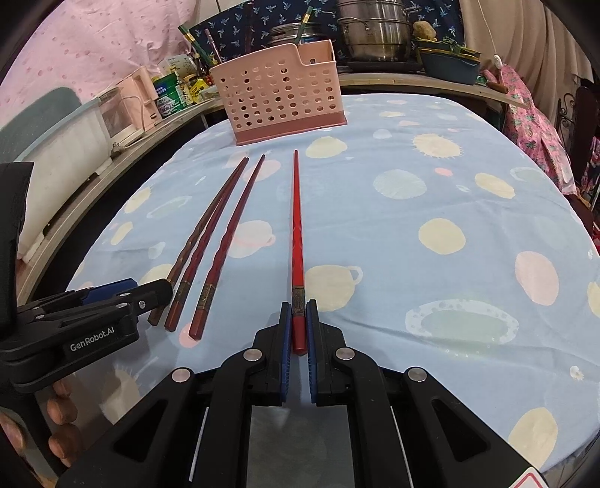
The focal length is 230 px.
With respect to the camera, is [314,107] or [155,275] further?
[314,107]

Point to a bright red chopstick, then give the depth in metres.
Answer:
(297,233), 0.170 metres

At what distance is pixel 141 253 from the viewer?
210 millimetres

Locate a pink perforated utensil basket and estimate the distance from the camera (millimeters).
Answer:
[281,96], 284 millimeters

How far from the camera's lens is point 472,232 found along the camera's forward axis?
137mm

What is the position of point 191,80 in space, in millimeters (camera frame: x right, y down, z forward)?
(-531, -823, 796)

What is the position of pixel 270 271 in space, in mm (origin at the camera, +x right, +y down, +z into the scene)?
(-21, 13, 156)

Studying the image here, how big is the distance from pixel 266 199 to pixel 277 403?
184 mm

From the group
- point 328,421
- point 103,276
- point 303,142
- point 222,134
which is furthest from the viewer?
point 222,134

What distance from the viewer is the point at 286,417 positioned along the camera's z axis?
0.091 metres

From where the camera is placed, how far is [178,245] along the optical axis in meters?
0.201

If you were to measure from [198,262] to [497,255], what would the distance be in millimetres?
226

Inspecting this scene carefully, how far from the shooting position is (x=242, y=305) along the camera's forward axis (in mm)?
142

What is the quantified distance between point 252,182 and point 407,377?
23.3 centimetres

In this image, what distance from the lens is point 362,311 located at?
123mm

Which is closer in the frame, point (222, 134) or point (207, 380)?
point (207, 380)

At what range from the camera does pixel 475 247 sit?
128 mm

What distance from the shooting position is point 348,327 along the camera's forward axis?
4.65 inches

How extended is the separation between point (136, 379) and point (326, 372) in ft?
0.464
